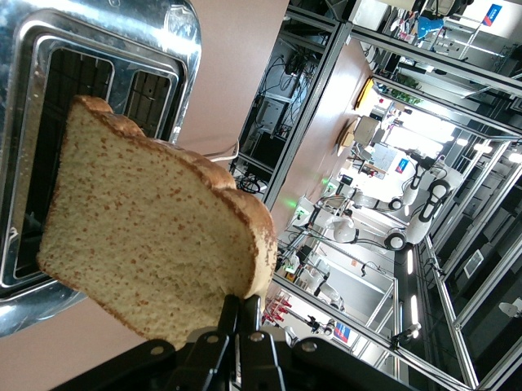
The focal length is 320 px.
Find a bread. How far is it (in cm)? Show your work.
Position in the image: (151, 244)
Endpoints: (56, 181), (265, 298)
Size in the image = √((265 − 56)² + (298 − 181)²) = 240 px
Physical size ≈ 13.4 cm
Depth = focal length × physical size ÷ size in the image = 320 × 13.4 ÷ 240 = 17.9 cm
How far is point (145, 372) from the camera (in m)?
0.100
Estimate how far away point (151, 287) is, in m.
0.166
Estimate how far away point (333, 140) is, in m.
2.148
